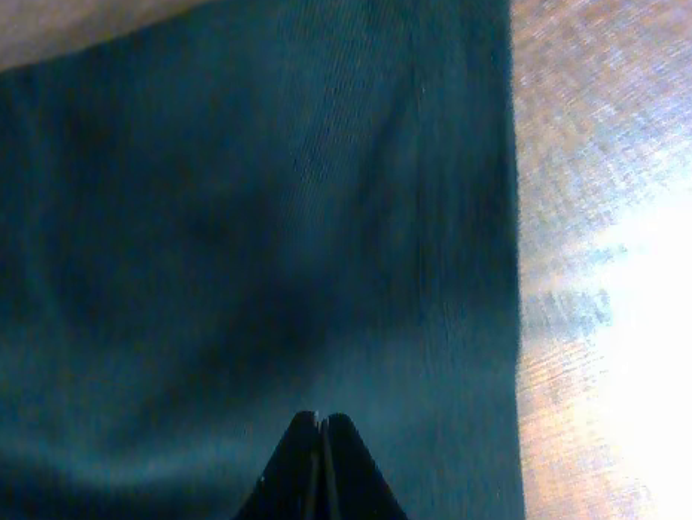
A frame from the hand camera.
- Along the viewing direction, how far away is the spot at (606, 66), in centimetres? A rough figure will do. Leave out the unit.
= 10
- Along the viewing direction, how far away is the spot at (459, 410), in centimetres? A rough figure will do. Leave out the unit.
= 13
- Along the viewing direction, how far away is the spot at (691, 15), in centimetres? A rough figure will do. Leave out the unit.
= 10
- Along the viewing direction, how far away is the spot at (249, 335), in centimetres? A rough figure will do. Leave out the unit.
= 14
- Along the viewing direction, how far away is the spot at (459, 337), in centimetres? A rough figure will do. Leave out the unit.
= 13
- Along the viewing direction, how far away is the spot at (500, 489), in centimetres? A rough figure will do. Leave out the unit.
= 14
